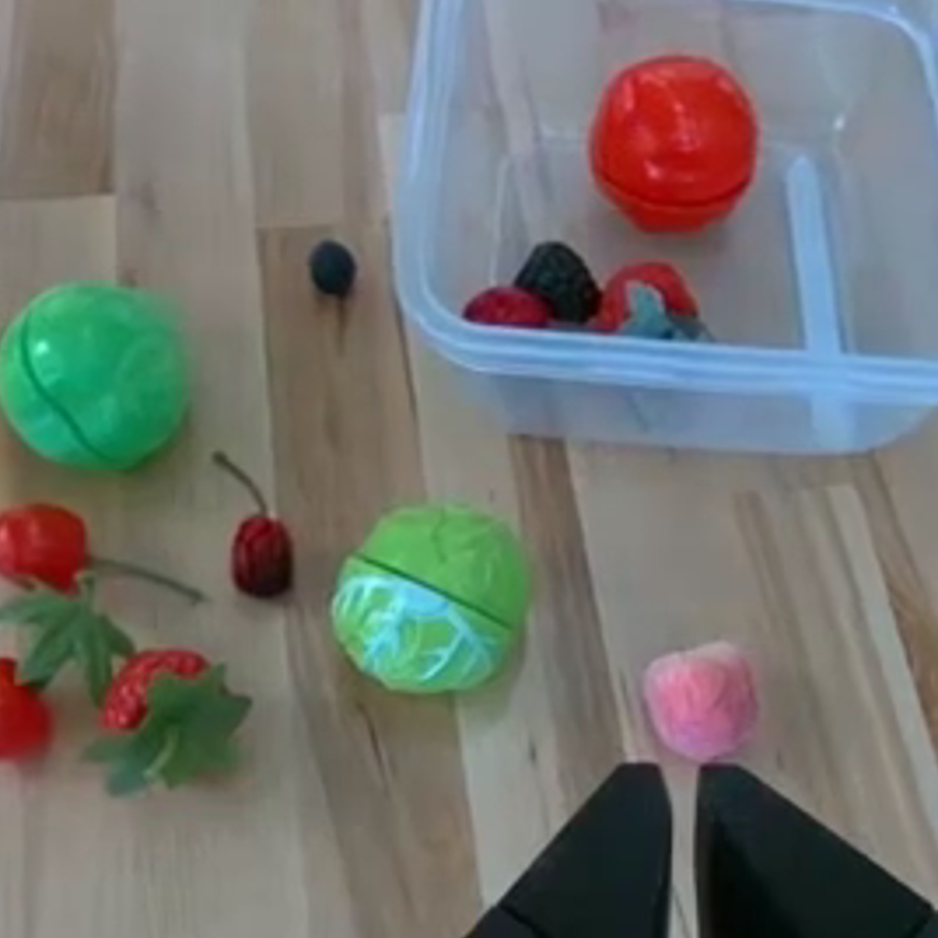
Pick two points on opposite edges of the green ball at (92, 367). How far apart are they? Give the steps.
Real span ≈ 4.9 cm
Opposite edges: (92, 285), (92, 467)
Span in the image = 467 - 285 = 182 px
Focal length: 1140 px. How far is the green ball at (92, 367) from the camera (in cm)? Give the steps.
Distance = focal length * real span / span in the image = 1140 * 4.9 / 182 = 30.7 cm
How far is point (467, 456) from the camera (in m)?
0.345
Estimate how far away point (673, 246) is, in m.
0.387
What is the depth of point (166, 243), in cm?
36.2
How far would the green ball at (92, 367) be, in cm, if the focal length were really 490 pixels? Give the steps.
Distance = focal length * real span / span in the image = 490 * 4.9 / 182 = 13.2 cm
